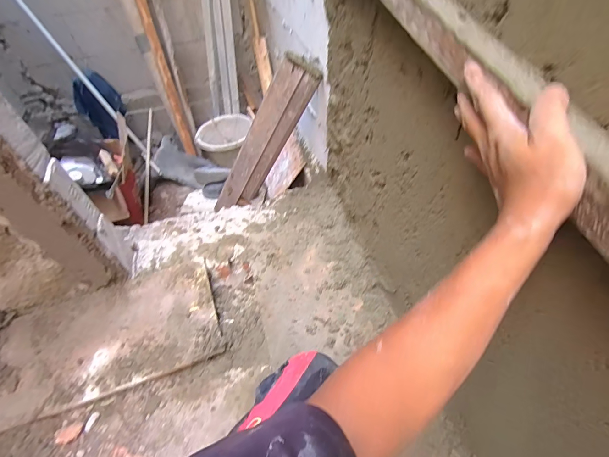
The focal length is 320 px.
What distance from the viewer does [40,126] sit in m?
1.70

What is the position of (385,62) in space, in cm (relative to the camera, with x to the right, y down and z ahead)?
(14.2, -29.0, 56.5)

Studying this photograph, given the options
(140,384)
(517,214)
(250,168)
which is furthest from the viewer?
(250,168)

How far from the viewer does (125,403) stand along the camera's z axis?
0.86m

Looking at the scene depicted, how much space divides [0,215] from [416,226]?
2.970ft

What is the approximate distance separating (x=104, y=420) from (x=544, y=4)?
114.0cm

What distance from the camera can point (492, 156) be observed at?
29.5 centimetres

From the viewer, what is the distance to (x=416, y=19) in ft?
1.33

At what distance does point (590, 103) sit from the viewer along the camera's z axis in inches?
10.52

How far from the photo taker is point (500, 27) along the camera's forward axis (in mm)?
331

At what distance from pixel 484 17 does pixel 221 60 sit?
143.5 centimetres

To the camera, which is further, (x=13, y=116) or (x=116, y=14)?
(x=116, y=14)

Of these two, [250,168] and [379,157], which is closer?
[379,157]

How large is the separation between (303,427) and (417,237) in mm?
455

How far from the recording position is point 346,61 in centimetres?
72.8

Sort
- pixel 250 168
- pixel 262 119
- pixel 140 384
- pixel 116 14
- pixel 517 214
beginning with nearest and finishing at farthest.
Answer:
pixel 517 214 → pixel 140 384 → pixel 262 119 → pixel 250 168 → pixel 116 14

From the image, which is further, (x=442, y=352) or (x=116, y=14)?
(x=116, y=14)

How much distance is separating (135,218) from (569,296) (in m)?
1.35

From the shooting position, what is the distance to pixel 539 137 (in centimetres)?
25.6

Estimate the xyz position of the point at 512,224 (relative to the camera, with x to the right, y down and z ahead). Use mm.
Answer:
(173, -4, 268)

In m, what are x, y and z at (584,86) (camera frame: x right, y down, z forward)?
(0.232, -0.117, 0.268)

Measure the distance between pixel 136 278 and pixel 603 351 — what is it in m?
1.06

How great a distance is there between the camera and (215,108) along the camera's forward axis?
1656 mm
